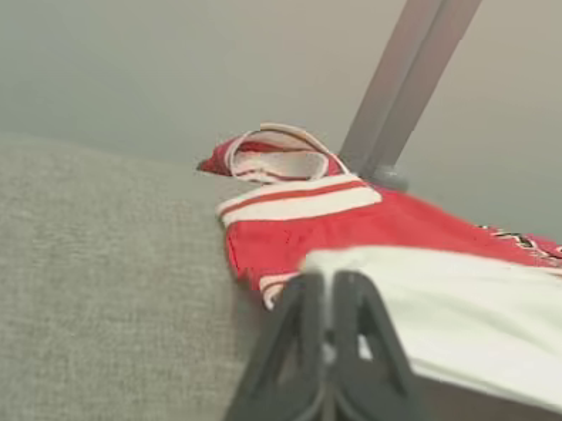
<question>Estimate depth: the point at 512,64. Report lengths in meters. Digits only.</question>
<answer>0.648</answer>
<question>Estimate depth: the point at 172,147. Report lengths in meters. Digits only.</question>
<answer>0.621</answer>
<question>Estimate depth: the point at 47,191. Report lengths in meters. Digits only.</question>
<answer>0.259</answer>
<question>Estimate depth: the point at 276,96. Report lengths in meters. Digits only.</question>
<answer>0.611</answer>
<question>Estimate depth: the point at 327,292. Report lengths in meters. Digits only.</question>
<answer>0.098</answer>
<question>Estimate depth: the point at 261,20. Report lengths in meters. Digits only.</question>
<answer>0.571</answer>
